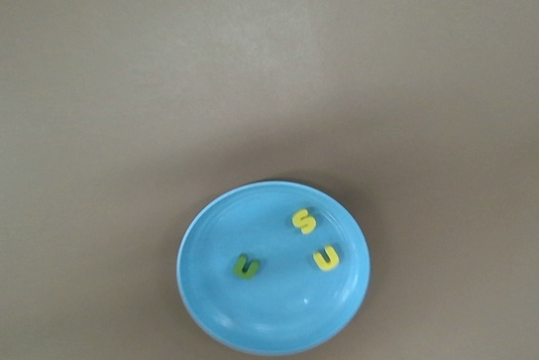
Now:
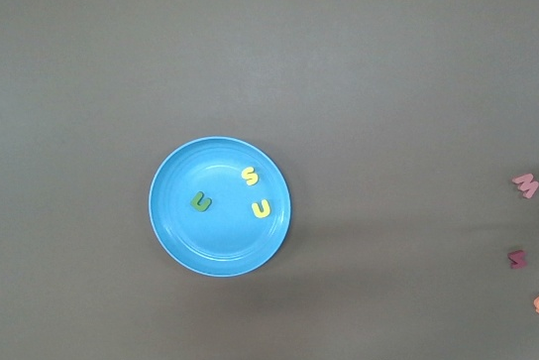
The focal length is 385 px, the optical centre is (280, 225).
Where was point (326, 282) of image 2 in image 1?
[419, 324]
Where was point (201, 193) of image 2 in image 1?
[244, 257]
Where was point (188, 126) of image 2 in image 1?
[207, 171]
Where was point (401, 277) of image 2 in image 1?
[513, 300]
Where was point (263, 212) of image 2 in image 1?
[329, 263]
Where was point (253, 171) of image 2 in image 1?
[307, 214]
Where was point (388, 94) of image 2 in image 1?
[481, 71]
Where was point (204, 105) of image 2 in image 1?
[224, 138]
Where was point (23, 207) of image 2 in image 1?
[15, 316]
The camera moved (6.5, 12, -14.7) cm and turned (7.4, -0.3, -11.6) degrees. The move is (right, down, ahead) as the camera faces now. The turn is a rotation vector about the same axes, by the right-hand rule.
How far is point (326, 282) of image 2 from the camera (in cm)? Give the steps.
In image 1: (419, 324)
Lens distortion: small
With the camera's turn undone = (419, 324) rotated by (-7.4, 0.3, 11.6) degrees = (399, 407)
Disparity in y = 407 − 282 = 125 px
Pixels from centre = 407 − 225 = 182 px
Depth = (focal length × move down − pixels from centre × move ahead) ÷ disparity = (385 × 12 − 182 × (-14.7)) ÷ 125 = (4620 − (-2675.4)) ÷ 125 = 7295.4 ÷ 125 = 58.4 cm
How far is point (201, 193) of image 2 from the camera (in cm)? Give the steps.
In image 1: (244, 257)
Lens distortion: small
With the camera's turn undone = (244, 257) rotated by (-7.4, 0.3, 11.6) degrees = (235, 300)
Disparity in y = 300 − 193 = 107 px
Pixels from centre = 300 − 225 = 75 px
Depth = (focal length × move down − pixels from centre × move ahead) ÷ disparity = (385 × 12 − 75 × (-14.7)) ÷ 107 = (4620 − (-1102.5)) ÷ 107 = 5722.5 ÷ 107 = 53.5 cm
